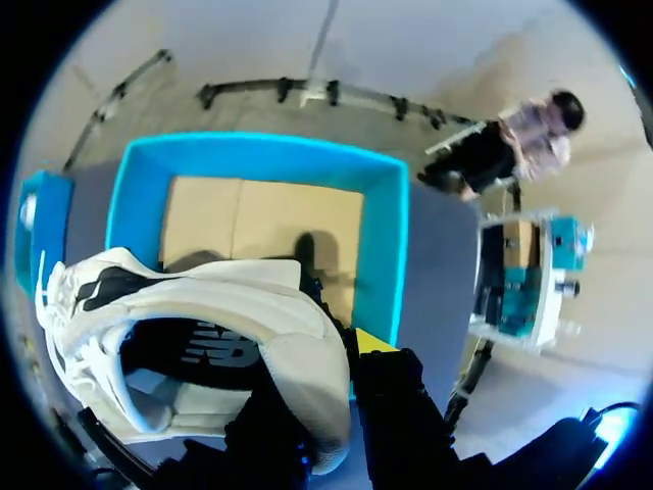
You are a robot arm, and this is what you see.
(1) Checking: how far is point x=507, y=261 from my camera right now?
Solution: Looks like 101.2 cm.
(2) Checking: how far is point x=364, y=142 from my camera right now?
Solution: Looks like 121.5 cm.
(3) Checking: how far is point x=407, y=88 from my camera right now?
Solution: Looks like 108.0 cm.
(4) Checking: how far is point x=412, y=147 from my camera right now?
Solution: Looks like 131.4 cm.
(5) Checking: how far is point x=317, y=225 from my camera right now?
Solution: Looks like 34.9 cm.
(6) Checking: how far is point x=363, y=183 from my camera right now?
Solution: Looks like 31.9 cm.
